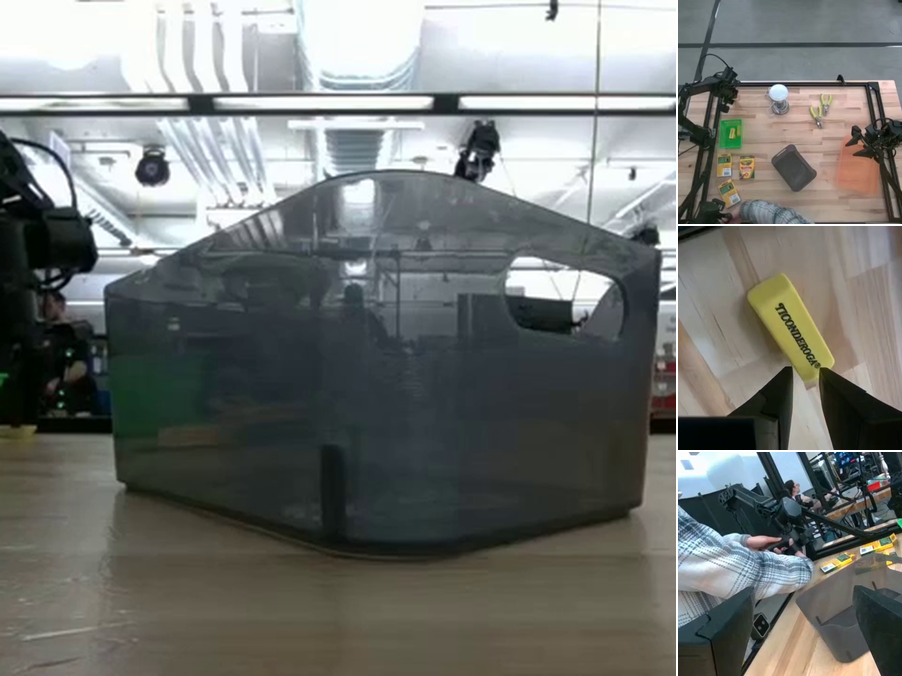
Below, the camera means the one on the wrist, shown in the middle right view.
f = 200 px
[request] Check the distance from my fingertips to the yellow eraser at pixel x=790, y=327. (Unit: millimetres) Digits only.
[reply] 28
